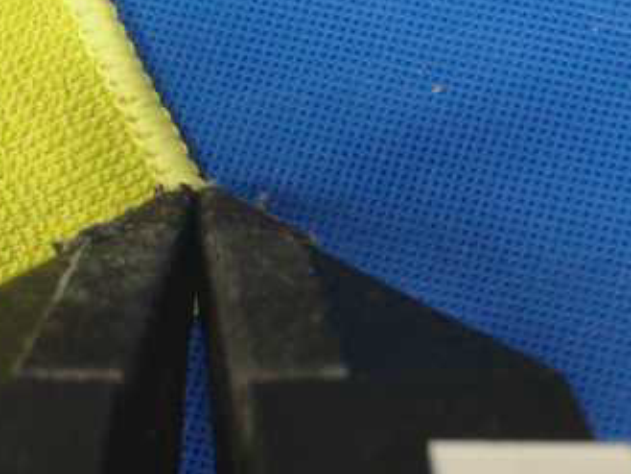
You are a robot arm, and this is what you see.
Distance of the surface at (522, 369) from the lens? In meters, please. The depth is 0.092 m.
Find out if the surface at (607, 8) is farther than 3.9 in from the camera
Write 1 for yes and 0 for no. 1
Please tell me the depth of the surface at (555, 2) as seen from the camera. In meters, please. It's roughly 0.179 m from the lens.
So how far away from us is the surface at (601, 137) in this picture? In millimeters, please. It's about 177 mm away.
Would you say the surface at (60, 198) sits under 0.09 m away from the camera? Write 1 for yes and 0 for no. 0
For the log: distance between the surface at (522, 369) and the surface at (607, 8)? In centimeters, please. Roughly 10.0 cm in a straight line.
